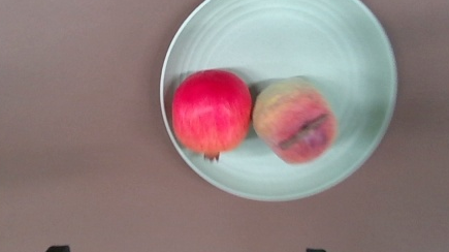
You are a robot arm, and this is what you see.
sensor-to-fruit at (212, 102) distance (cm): 34.8
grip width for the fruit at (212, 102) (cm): 7.0
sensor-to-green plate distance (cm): 38.8
